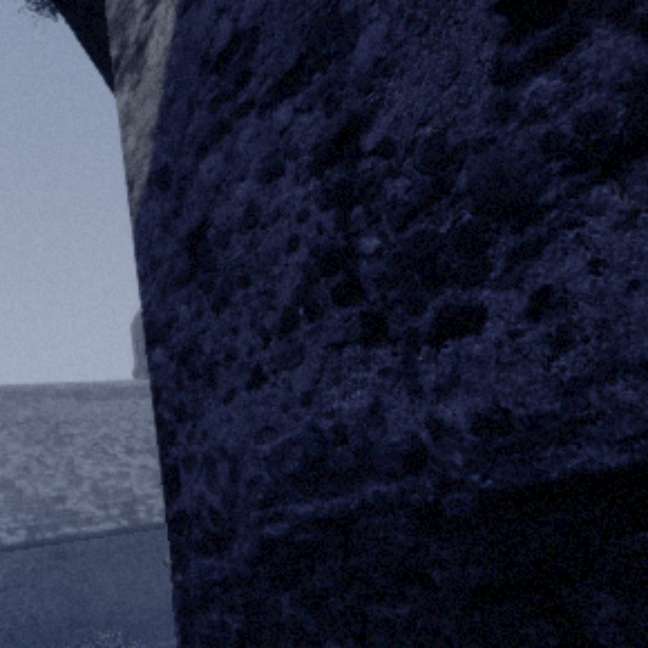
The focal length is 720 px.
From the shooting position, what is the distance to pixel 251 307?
3.62 meters

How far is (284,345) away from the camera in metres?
3.40

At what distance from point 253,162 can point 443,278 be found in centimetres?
138

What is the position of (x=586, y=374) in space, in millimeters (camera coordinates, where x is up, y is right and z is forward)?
(-125, 730, 2281)

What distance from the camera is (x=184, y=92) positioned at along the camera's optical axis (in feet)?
13.7

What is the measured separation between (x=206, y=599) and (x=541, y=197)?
9.17 ft

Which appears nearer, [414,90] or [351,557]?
[414,90]

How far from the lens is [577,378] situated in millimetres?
2304

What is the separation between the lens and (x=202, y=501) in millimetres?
4013

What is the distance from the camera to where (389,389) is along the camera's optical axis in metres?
2.87

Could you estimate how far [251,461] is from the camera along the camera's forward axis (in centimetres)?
363

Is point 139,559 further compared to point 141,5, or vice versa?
point 139,559

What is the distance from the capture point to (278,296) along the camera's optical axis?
3432mm

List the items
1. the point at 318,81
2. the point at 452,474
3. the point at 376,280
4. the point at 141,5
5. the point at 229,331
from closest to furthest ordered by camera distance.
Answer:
the point at 452,474, the point at 376,280, the point at 318,81, the point at 229,331, the point at 141,5

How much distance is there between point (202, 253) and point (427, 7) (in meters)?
1.90

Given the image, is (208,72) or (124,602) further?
(124,602)

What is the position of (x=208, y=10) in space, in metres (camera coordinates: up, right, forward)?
(1.84, -0.67, 3.93)

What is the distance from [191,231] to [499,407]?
223 centimetres

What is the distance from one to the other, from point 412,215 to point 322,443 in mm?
1068

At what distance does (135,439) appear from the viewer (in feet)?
91.8

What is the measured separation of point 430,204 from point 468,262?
0.27 meters

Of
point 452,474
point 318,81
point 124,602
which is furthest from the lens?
point 124,602

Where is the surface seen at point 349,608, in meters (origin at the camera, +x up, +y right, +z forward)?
(-1.11, 0.07, 3.08)
